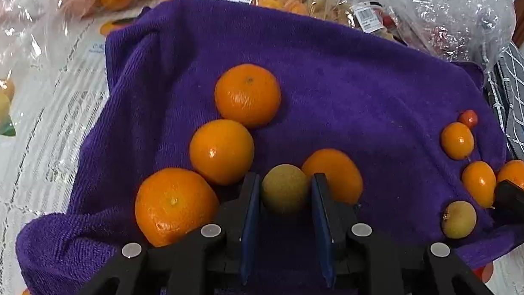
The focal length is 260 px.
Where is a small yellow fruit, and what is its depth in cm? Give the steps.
Position in the image: (285, 190)
Edge pixels: (284, 213), (286, 164)
Span in pixels = sqrt((286 - 284)**2 + (213 - 164)**2) = 49 px
True span ~ 2.2 cm
Depth = focal length * true span / span in pixels = 260 * 2.2 / 49 = 11.7 cm
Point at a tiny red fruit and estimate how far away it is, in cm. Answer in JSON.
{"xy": [470, 119], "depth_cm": 22.7}
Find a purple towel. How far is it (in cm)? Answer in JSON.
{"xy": [370, 97], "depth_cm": 22.4}
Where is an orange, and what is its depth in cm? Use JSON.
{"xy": [176, 201], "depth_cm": 9.8}
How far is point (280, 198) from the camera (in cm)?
10.9
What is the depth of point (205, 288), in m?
0.055
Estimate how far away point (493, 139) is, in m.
0.207
